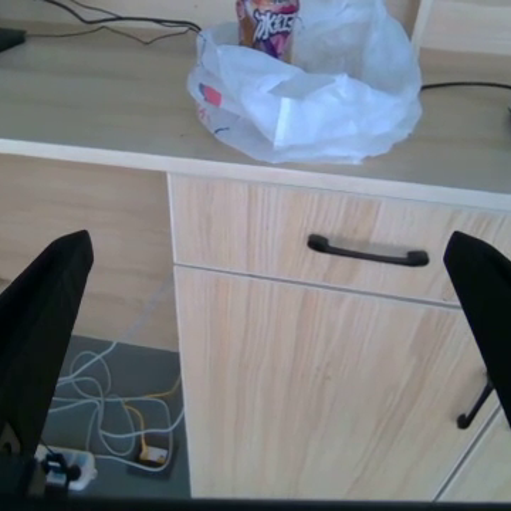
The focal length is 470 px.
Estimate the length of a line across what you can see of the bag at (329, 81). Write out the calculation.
Real size ~ 22.0 cm
Opposite edges: (188, 81), (420, 81)
Size in pixels = 420 - 188 = 232 px
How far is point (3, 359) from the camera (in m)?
0.08
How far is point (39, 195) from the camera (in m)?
1.03
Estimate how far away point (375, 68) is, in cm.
49.6
